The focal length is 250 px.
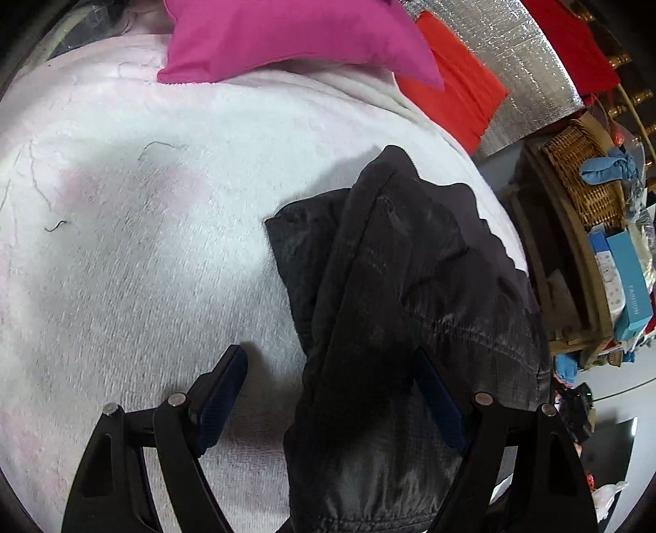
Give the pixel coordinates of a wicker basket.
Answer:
(582, 177)

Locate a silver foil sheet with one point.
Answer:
[513,61]

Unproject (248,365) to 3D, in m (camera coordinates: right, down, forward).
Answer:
(-0.039, 0.041, 0.113)

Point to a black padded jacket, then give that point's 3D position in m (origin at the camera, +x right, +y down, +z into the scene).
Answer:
(392,263), at (0.034, -0.010, 0.130)

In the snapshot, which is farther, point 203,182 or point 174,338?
point 203,182

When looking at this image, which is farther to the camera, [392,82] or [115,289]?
[392,82]

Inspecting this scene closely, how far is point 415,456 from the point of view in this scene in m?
0.09

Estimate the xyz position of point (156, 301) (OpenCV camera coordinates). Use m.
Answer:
(-0.080, 0.009, 0.098)

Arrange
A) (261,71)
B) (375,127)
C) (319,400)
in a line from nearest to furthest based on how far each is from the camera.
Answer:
(319,400), (261,71), (375,127)

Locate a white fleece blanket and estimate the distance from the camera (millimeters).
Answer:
(142,253), 99 millimeters

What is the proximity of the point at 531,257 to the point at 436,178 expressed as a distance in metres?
0.82

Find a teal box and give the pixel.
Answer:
(627,279)

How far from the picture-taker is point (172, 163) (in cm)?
11.9

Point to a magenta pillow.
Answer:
(286, 38)

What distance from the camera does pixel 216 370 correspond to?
0.09m

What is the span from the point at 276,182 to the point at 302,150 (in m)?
0.05

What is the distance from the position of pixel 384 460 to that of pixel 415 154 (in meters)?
0.36

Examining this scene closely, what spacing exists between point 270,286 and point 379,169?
4.26 inches

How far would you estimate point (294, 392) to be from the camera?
12.2 centimetres

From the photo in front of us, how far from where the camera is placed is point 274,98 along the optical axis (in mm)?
188

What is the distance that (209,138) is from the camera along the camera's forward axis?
13.8 centimetres

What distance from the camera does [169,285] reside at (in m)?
0.10

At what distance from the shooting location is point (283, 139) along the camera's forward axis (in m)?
0.17
